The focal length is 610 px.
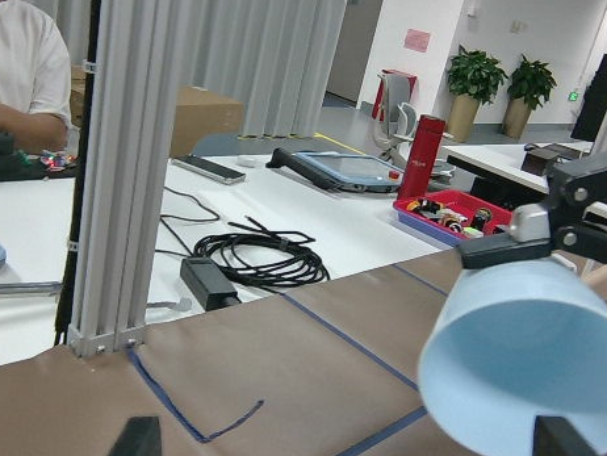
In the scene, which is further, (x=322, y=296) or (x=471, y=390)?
(x=322, y=296)

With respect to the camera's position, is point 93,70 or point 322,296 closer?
point 93,70

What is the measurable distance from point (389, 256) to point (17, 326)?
678mm

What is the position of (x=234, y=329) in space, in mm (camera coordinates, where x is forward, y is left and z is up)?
(675, 76, -111)

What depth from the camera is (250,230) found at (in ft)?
3.691

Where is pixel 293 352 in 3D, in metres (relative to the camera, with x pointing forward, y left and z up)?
(0.662, 0.011, -0.134)

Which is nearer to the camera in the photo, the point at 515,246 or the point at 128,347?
the point at 515,246

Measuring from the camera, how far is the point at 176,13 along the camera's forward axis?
478 mm

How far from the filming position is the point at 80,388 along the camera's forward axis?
531 mm

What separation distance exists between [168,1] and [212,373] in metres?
0.341

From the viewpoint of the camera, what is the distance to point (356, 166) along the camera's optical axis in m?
1.609

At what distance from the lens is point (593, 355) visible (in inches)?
9.85

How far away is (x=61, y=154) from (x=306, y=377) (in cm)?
82.1

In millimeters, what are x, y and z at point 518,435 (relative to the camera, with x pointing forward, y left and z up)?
(252, -88, -85)

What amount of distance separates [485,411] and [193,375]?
1.238 ft

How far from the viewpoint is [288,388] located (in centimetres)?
60.1

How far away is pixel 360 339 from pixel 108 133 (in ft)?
1.260

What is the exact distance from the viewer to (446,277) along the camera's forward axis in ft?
3.102

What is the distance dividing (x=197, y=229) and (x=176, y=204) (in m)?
0.112

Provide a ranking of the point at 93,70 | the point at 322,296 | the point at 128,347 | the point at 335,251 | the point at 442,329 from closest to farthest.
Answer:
1. the point at 442,329
2. the point at 93,70
3. the point at 128,347
4. the point at 322,296
5. the point at 335,251

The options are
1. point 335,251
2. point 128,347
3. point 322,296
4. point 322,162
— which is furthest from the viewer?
point 322,162

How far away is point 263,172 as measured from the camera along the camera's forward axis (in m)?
1.479

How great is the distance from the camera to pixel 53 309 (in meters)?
0.761
